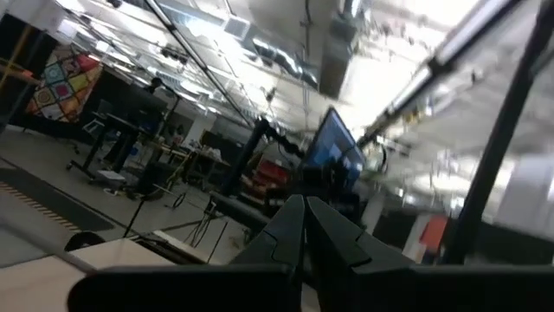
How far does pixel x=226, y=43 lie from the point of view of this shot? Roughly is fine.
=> 409 centimeters
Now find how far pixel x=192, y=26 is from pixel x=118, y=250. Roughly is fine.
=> 395 centimeters
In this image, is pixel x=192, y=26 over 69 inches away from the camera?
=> yes
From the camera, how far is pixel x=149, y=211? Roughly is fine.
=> 376 centimeters
